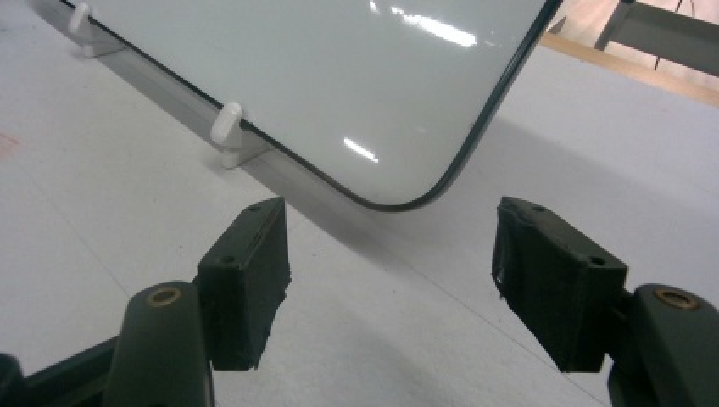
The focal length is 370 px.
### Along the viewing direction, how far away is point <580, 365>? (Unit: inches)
2.8 in

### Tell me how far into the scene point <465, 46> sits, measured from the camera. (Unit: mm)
147 mm

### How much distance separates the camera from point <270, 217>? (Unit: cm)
8.8 cm

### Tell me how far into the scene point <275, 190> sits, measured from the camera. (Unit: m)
0.200 m

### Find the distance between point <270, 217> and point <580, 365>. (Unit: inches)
2.8 in

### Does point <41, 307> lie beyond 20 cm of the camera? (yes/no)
No

